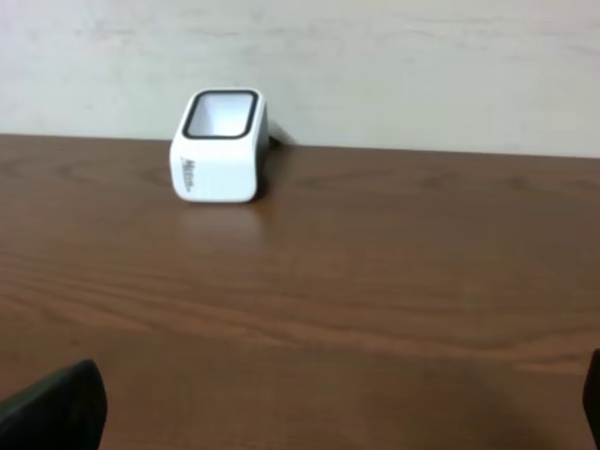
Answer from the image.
How far does point (195, 416) lie from the point of view of this shot? Give it in millimeters.
It's 285 millimetres away.
how far away is point (478, 300) from the camera in this shot
Give it in millimeters.
Close to 353 millimetres.
Of point (145, 191) and point (428, 353), which one is farther from the camera?
It would be point (145, 191).
Please report the distance between the lens and point (356, 176). Give it in millimeters.
Somewhere near 538 millimetres.
Roughly how far is point (478, 300) from point (145, 191) in the actual scene? Give it in millimeters.
Around 365 millimetres.
Estimate how far from the lens point (28, 298) is. Give it in millimeters.
Around 390 millimetres.
Measure how far point (28, 298) and point (568, 50) are from each other. Give it in millimeters.
Just about 567 millimetres.
Distance of point (568, 50) from the lens? Give it in millimeters.
Around 491 millimetres.
